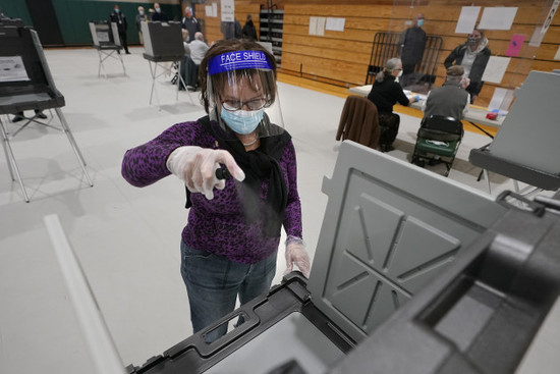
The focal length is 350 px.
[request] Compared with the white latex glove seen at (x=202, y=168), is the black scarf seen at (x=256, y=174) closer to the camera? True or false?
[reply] false
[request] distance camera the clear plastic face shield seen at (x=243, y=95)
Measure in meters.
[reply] Its depth is about 1.247 m.
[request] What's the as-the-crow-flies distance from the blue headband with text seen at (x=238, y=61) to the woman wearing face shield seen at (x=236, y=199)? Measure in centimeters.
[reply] I get 46.2 cm.
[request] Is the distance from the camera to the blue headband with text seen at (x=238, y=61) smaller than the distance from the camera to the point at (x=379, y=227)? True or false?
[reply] false
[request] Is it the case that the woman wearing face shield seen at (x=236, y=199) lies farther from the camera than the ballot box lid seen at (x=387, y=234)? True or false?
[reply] true
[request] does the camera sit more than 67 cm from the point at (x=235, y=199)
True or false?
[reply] true
